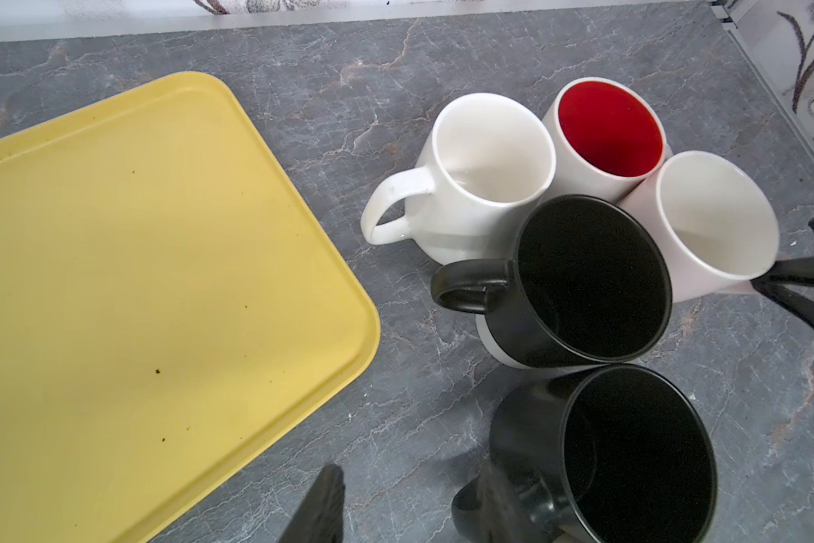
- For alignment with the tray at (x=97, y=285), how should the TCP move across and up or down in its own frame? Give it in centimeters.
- 20.8 centimeters to the left, 3.3 centimeters down.
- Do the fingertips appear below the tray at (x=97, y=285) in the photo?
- Yes.
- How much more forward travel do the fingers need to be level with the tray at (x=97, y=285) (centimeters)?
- Approximately 15.8 centimeters.
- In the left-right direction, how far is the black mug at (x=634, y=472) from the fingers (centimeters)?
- 13.1 centimeters to the right.
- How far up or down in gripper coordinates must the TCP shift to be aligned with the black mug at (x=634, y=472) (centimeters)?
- 11.3 centimeters down.
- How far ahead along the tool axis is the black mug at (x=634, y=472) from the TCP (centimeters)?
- Approximately 8.6 centimeters.
